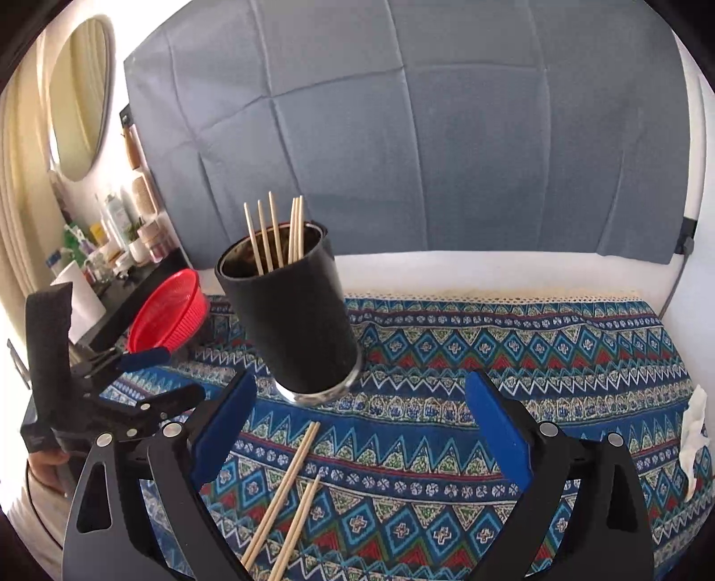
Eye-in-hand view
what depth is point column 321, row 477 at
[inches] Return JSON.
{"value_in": 8.5}

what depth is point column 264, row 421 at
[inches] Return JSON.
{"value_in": 10.8}

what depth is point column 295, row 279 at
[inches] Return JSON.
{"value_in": 8.0}

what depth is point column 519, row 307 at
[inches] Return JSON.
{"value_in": 13.3}

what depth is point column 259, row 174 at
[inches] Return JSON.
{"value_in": 17.0}

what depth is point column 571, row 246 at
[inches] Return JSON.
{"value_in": 14.9}

